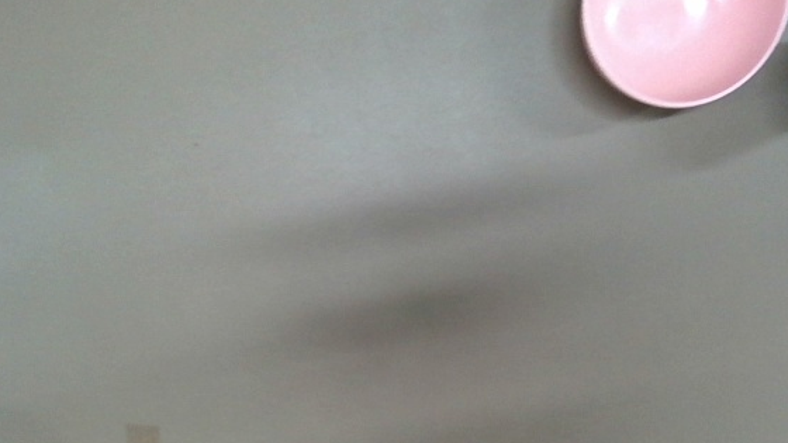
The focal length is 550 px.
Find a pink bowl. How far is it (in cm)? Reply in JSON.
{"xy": [687, 11], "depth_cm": 38.8}
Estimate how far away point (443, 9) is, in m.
0.404
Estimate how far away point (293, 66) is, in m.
0.414
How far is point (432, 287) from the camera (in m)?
0.448
